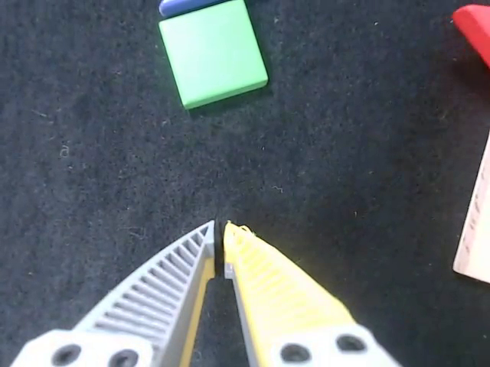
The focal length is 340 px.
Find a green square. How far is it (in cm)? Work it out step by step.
Position in the image: (212, 53)
Endpoints: (171, 66), (255, 40)
Apparent span = sqrt((255 - 171)**2 + (66 - 40)**2) = 88 px
Actual span ~ 3.8 cm
Depth = focal length * actual span / apparent span = 340 * 3.8 / 88 = 14.7 cm
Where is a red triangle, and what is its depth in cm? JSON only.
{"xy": [474, 31], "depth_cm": 14.6}
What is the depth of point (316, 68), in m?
0.16
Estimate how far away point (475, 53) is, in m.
0.16
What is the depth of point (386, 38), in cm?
15.9
